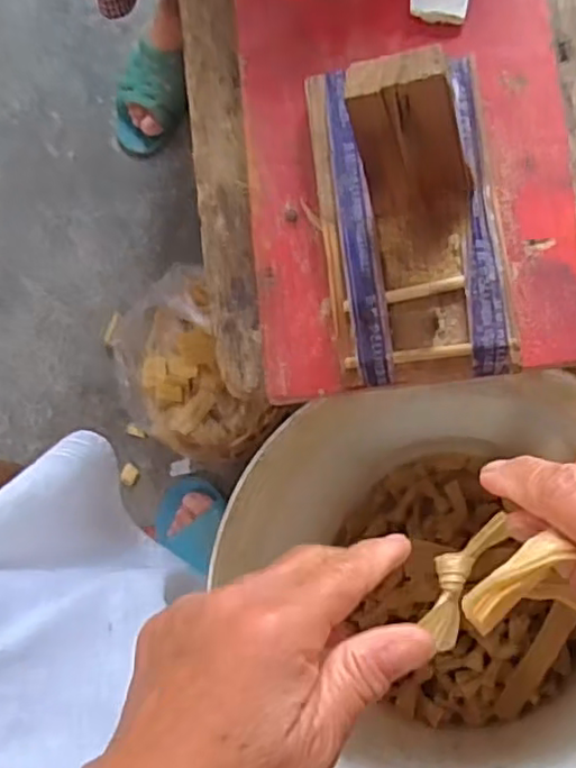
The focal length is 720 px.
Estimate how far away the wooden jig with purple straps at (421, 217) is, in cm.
32.3
